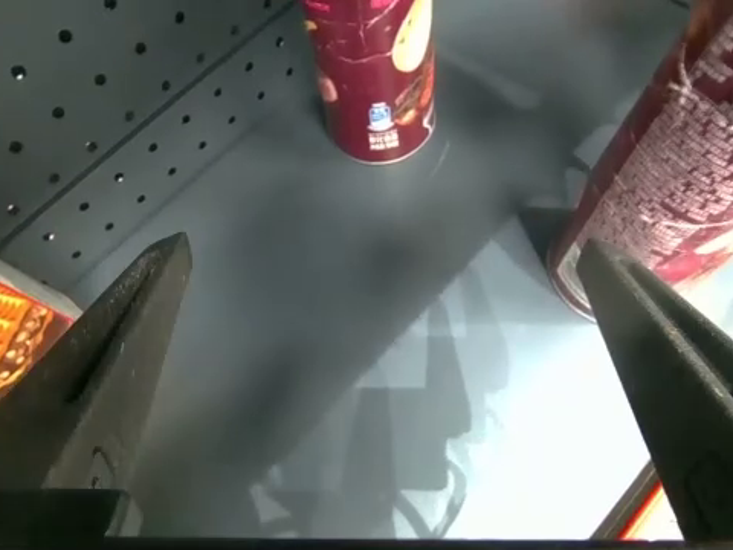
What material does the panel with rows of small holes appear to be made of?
Painted metal
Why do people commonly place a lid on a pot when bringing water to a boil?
A lid retains heat and steam, so the water boils sooner.
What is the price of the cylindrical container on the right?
The price of that container cannot be determined from the photo.
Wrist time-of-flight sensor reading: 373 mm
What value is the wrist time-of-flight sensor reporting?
373 mm
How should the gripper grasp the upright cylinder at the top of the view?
Gently, around its sides
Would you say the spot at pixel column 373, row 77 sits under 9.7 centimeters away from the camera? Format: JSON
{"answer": false}
